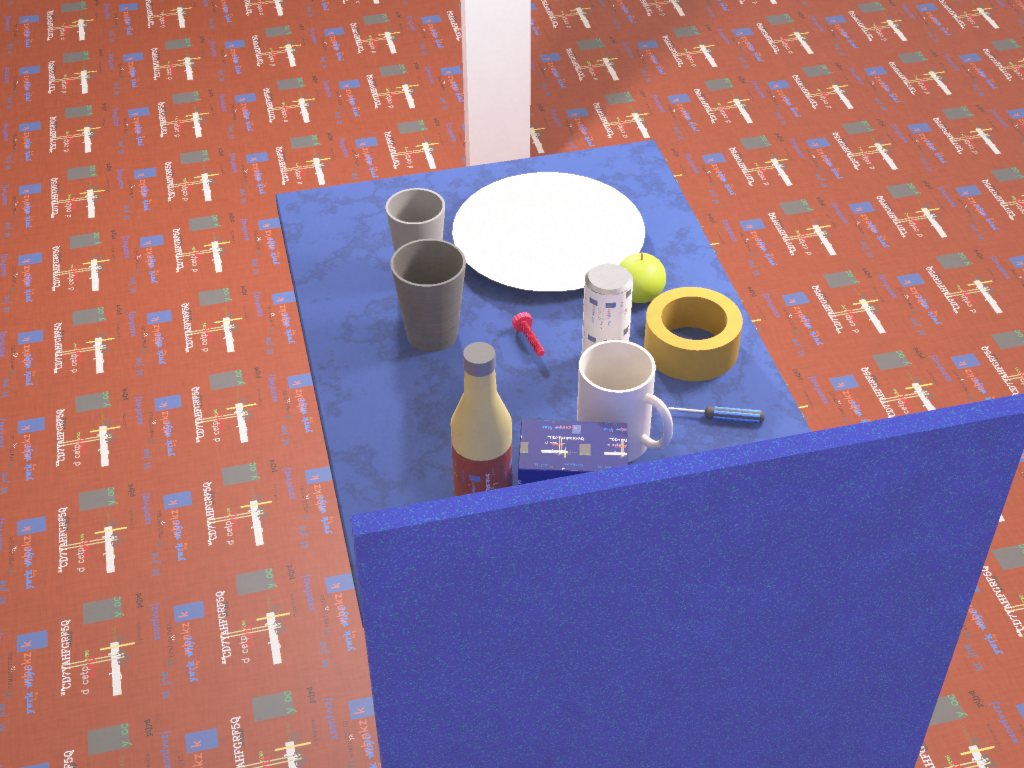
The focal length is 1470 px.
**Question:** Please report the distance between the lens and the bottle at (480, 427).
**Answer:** Estimated at 1.41 m.

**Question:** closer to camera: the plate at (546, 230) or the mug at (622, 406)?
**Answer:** the mug

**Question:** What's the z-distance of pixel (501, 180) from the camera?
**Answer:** Approximately 1.93 m.

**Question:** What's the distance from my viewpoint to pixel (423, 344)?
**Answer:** Maybe 1.71 m.

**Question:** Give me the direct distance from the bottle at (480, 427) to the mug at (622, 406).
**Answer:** About 0.19 m apart.

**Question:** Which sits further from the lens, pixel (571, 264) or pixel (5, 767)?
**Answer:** Pixel (5, 767) is further away.

